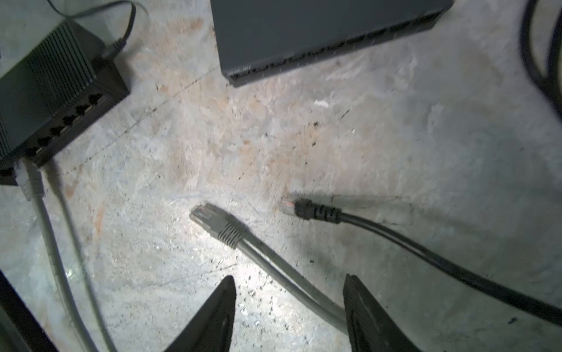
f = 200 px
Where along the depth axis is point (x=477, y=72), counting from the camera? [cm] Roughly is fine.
14cm
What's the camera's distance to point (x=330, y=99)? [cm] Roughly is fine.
15cm
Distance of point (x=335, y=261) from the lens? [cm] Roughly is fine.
14cm
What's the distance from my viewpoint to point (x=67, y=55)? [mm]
163mm
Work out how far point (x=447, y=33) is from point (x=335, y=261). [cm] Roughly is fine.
18cm
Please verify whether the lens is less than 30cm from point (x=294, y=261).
yes
